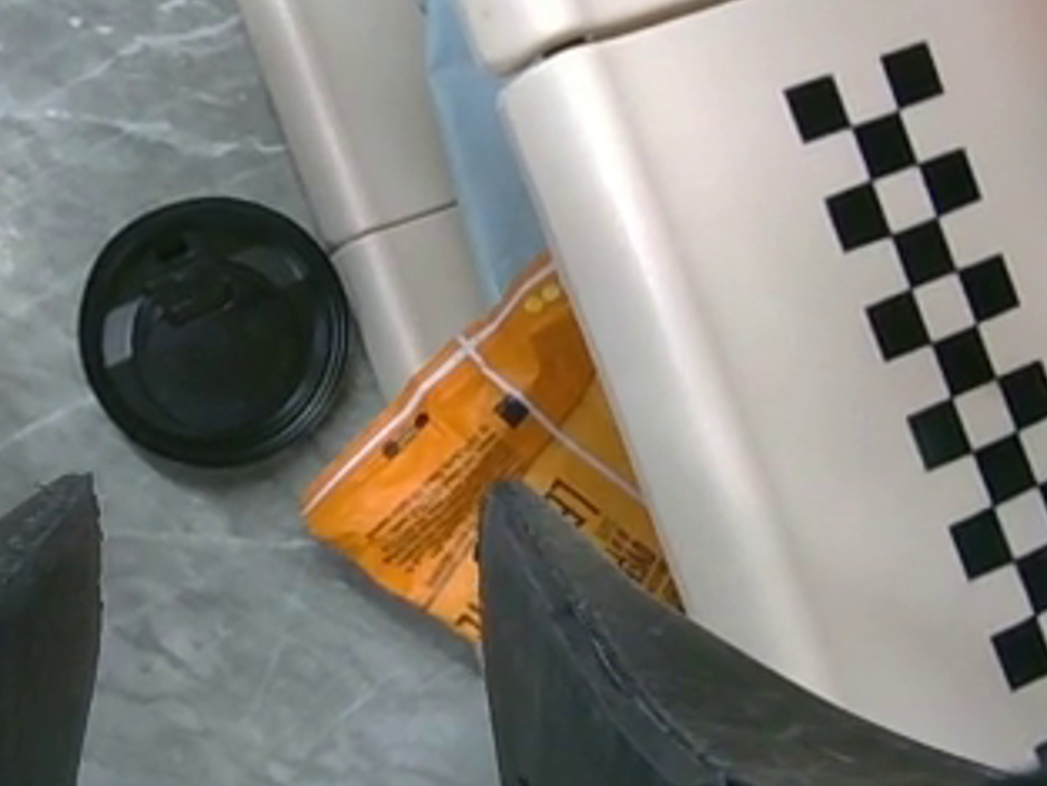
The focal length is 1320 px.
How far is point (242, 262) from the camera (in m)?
0.457
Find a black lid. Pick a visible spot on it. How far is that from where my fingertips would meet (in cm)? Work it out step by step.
Where the fingertips would meet: at (285, 504), depth ≈ 14.9 cm
Black lid: at (215, 329), depth ≈ 45.6 cm
Ahead = object depth − fingertip depth = 45.6 − 14.9 = 30.7 cm
Right of the fingertips ≈ -3.5 cm
Down from the fingertips ≈ -2.2 cm
Straight-line distance = √(ahead² + right² + down²) = √(30.7² + (-3.5)² + (-2.2)²) = 31.0 cm
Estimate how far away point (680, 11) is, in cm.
27.7
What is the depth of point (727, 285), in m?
0.269
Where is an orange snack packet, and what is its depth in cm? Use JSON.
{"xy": [503, 406], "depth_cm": 42.0}
